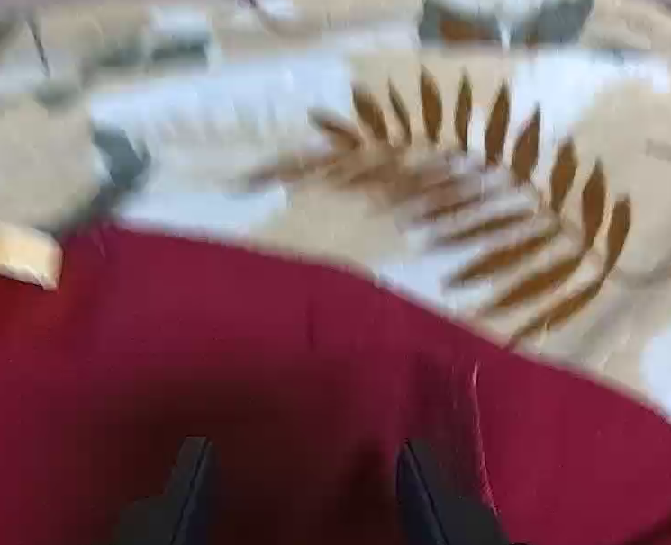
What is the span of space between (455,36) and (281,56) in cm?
12.8

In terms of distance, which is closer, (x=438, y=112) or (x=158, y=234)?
(x=158, y=234)

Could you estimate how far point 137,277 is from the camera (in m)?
0.201

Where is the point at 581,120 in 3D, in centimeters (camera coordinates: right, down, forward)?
(12.6, -7.9, 25.8)

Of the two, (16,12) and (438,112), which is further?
(16,12)

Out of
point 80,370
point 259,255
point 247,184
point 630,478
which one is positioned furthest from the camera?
point 247,184

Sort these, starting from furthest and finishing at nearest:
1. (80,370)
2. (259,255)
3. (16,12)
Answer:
(16,12), (259,255), (80,370)

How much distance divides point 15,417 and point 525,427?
0.167 metres

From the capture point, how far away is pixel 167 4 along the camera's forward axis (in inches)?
13.22

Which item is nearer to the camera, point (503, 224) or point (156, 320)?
point (156, 320)

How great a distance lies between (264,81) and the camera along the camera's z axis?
0.251 m

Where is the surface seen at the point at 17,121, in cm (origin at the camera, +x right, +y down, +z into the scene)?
(-16.3, -8.2, 24.8)

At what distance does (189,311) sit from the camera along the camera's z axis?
191 millimetres

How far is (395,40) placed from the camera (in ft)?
1.064

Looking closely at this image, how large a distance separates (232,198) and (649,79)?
239mm

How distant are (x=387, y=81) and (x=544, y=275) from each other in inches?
4.60

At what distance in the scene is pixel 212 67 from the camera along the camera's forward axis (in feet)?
0.843

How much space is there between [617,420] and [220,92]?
215mm

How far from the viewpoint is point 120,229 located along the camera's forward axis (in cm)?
21.5

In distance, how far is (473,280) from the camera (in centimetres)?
20.4

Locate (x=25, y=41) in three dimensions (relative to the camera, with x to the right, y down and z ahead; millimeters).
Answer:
(-221, -173, 335)

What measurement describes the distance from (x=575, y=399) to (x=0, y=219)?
0.854 feet

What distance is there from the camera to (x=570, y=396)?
15.8cm
